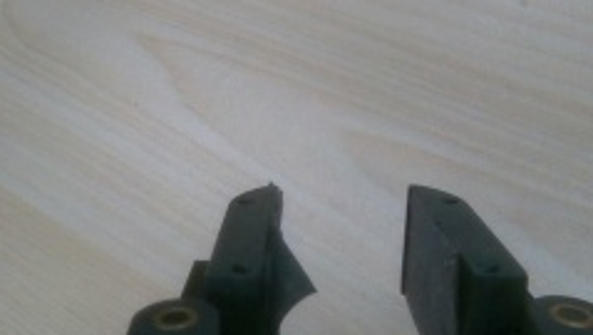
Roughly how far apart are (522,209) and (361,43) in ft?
0.218

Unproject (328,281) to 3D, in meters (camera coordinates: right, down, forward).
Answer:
(0.008, 0.029, 0.136)

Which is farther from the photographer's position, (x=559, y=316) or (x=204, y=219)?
(x=204, y=219)

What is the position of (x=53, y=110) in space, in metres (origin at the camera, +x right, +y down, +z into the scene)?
(-0.080, -0.019, 0.178)

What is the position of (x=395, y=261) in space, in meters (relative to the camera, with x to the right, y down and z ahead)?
(0.025, 0.024, 0.134)

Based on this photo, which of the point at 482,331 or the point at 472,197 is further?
the point at 472,197

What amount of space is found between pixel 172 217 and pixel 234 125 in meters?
0.032

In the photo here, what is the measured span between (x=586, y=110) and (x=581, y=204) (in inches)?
1.02

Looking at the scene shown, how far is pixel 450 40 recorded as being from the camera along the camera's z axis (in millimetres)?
156

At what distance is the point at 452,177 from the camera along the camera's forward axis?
14.0 centimetres

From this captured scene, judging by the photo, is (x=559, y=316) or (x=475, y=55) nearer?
(x=559, y=316)

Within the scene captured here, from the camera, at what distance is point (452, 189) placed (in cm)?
13.8

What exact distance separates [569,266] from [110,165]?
130mm

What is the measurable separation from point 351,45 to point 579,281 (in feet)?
0.291

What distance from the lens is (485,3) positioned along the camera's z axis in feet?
0.519

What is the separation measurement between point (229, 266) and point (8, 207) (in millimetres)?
119

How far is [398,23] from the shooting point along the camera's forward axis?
162 millimetres

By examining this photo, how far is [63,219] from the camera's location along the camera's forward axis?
0.527ft

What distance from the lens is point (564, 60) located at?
0.478 ft

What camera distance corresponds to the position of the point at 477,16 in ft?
0.515

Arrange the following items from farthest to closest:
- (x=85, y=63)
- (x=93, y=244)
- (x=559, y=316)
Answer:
(x=85, y=63) > (x=93, y=244) > (x=559, y=316)

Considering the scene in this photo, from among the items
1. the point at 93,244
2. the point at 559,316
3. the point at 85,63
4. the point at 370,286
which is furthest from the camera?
the point at 85,63

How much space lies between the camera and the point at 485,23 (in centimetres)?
15.6
